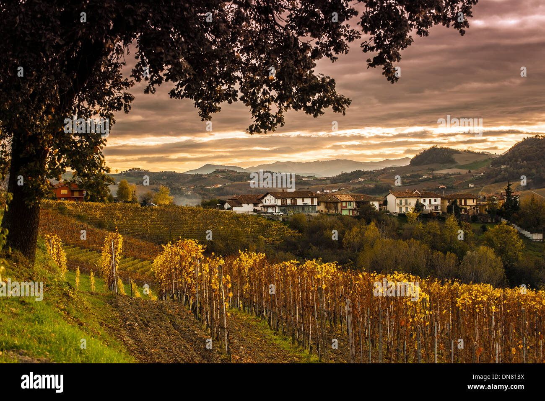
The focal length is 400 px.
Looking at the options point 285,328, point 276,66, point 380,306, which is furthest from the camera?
point 285,328

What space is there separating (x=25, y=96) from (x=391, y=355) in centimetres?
1364

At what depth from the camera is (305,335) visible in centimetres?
1784

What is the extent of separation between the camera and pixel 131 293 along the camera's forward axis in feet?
73.7

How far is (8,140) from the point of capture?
1025 cm

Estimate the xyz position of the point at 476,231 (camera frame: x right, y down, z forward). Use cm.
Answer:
(3598, 544, 7056)

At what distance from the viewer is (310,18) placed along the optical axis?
10.1 m

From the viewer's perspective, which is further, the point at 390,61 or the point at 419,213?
the point at 419,213

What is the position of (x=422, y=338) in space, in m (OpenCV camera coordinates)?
(6.80, 6.27, 18.16)

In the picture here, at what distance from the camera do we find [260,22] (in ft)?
35.2

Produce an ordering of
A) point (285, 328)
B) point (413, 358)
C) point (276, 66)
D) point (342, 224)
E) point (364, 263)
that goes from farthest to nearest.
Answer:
point (342, 224)
point (364, 263)
point (285, 328)
point (413, 358)
point (276, 66)

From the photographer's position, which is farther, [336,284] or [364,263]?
[364,263]

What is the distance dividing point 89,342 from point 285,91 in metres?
6.80

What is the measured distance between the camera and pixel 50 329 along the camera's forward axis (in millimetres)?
7512

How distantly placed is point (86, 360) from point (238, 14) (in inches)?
313

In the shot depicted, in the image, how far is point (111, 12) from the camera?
315 inches

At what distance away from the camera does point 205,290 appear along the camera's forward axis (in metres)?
15.5

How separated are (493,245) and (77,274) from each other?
57.2m

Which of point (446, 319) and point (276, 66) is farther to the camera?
point (446, 319)

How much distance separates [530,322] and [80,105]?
19.5 metres

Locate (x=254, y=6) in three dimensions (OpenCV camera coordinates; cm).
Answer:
(-47, -498, 1028)

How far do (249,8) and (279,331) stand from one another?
15.4 m

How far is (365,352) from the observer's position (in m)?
17.0
